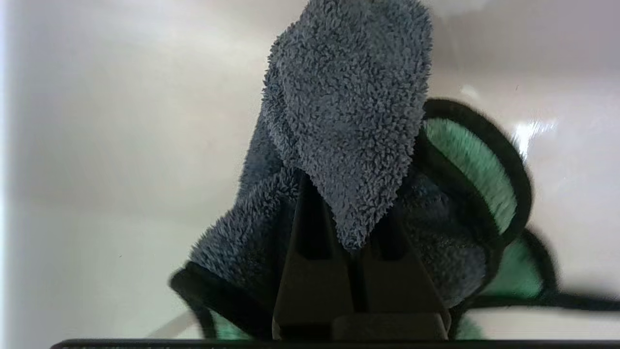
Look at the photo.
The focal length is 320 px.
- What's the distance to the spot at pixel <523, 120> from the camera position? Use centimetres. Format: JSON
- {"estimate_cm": 13.9}
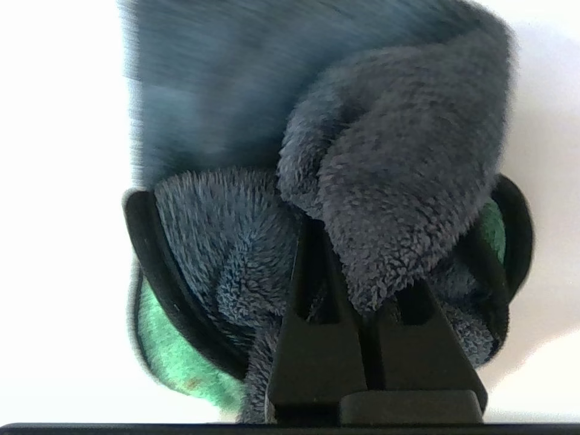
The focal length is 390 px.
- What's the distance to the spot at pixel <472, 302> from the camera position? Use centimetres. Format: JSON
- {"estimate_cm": 11.9}
